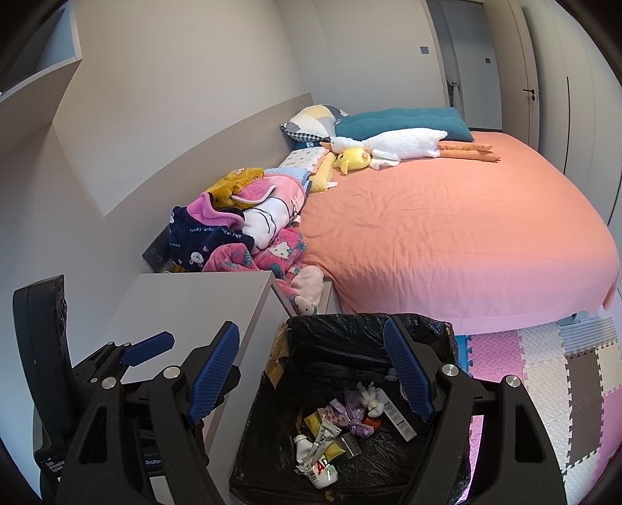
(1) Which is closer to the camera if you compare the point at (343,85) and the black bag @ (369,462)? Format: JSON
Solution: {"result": "black bag @ (369,462)"}
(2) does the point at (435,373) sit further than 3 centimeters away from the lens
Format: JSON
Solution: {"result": true}
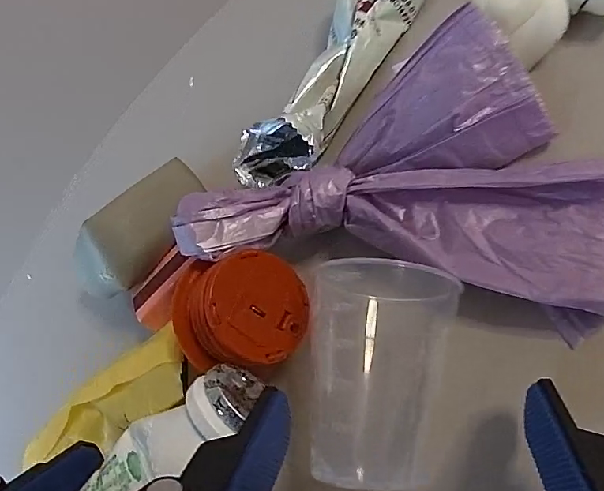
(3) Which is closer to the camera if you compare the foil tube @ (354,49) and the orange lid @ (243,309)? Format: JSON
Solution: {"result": "orange lid"}
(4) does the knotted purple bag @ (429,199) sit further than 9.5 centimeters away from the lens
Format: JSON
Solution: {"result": true}
